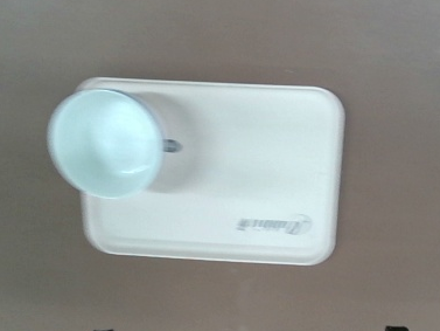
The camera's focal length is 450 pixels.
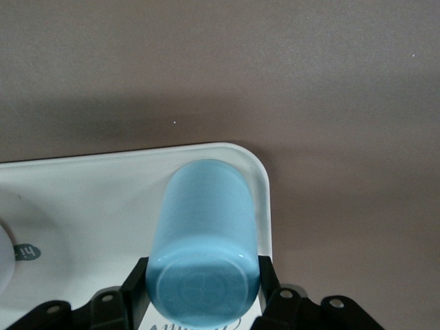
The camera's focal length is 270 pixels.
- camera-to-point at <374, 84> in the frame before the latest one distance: 49 cm.
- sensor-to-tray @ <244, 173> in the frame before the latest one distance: 55 cm.
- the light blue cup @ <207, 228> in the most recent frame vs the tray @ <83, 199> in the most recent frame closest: The light blue cup.
